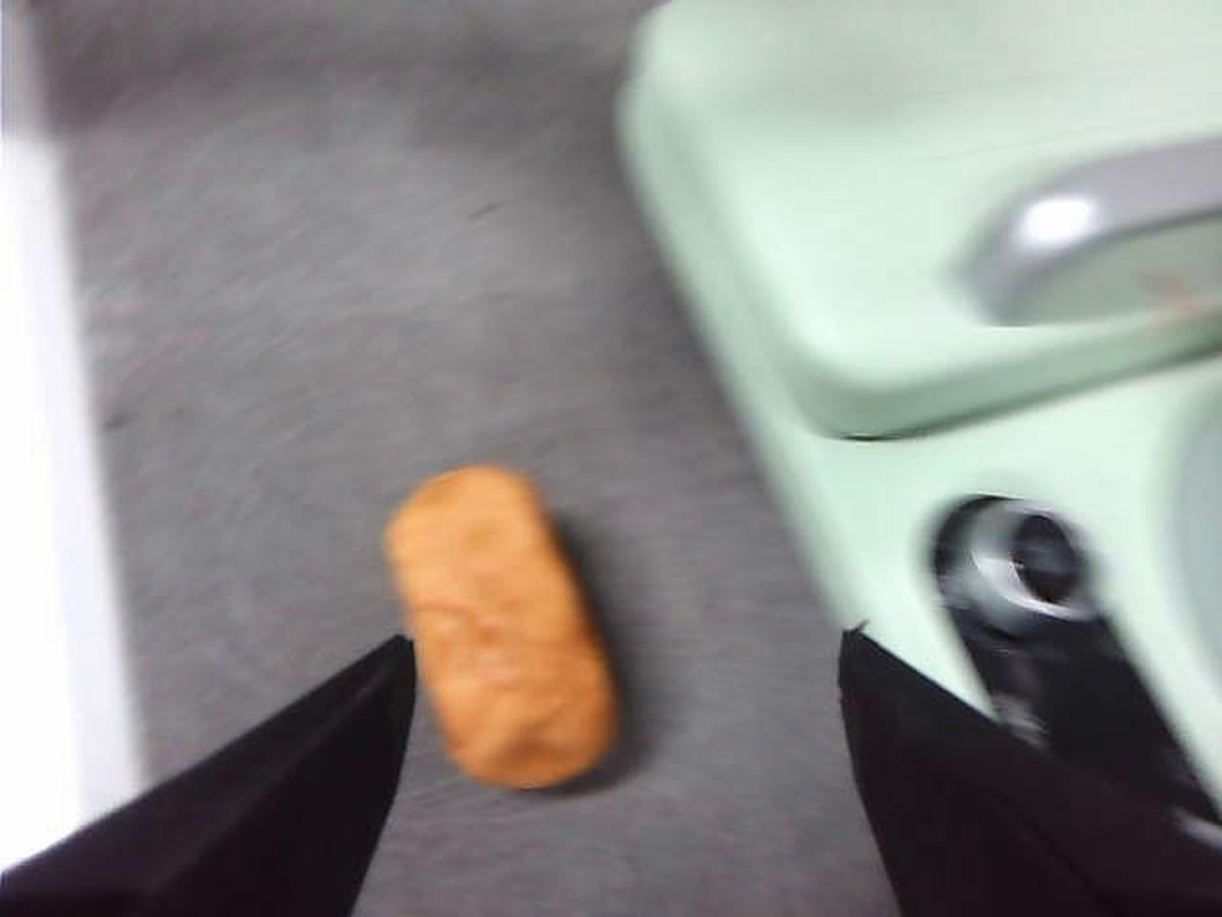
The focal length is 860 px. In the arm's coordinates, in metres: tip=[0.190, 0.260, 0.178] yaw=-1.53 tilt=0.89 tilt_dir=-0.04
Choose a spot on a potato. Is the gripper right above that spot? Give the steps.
Potato: pixel (516, 673)
Where the gripper would land: (571, 810)
Error right in the picture ≈ -0.018 m
Error up in the picture ≈ 0.028 m
Picture right, in the arm's axes = (cos(yaw), sin(yaw)) = (cos(-1.53), sin(-1.53)) = (0.041, -0.999)
Picture up, in the arm's axes = (-sin(yaw), cos(yaw)) = (0.999, 0.041)
Move = error right × picture right + error up × picture up = -0.018 × (0.041, -0.999) + 0.028 × (0.999, 0.041) = (0.027, 0.019) m
Goal = tip + move = (0.190, 0.260) + (0.027, 0.019) = (0.217, 0.279) m
Distance to move = √(0.027² + 0.019²) = 0.033 m
Lined up (within 0.02 m)? 0.033 ≥ 0.02, so no
